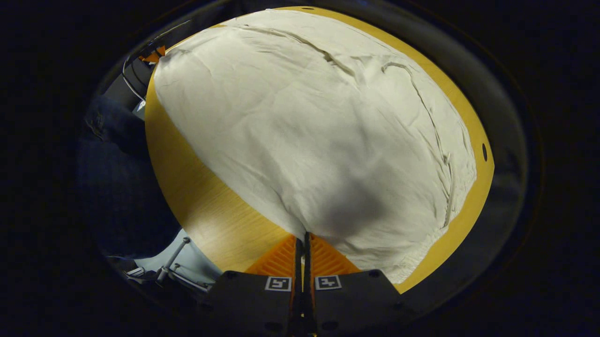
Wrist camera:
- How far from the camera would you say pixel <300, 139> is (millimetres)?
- 140 mm
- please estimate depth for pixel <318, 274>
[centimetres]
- 7.4 cm
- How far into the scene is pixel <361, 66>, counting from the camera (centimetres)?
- 14.0 cm
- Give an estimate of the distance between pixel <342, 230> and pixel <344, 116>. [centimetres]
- 13.4 cm
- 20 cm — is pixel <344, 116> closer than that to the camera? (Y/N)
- Y
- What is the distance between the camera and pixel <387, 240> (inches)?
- 5.3 in
